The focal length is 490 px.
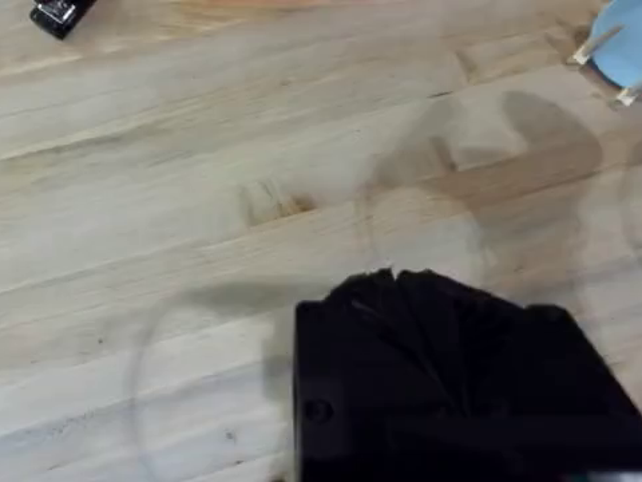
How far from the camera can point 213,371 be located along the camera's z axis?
0.488m

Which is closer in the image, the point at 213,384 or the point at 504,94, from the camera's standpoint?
the point at 213,384

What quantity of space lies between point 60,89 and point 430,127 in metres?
0.408

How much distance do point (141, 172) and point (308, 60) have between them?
22.4cm

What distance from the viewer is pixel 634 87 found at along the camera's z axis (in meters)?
0.567

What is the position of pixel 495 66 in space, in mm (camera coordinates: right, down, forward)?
(199, -200, 578)

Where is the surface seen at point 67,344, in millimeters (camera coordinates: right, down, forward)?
(-257, 105, 474)

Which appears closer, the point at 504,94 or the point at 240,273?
the point at 240,273

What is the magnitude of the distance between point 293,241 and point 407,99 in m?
0.205

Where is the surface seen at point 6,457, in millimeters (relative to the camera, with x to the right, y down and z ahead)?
(-307, 211, 451)

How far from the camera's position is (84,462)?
0.460 meters

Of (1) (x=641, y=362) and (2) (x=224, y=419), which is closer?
(2) (x=224, y=419)

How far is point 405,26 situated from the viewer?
572 millimetres

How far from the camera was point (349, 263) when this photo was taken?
52.2 centimetres

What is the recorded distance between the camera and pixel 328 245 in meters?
0.523

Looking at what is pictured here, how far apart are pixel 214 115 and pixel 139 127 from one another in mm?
82

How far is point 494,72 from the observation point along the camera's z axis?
576 millimetres

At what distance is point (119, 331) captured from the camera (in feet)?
1.583

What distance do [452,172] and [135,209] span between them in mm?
347

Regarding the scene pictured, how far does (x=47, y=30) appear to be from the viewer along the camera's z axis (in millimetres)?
512

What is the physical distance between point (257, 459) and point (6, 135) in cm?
42.9
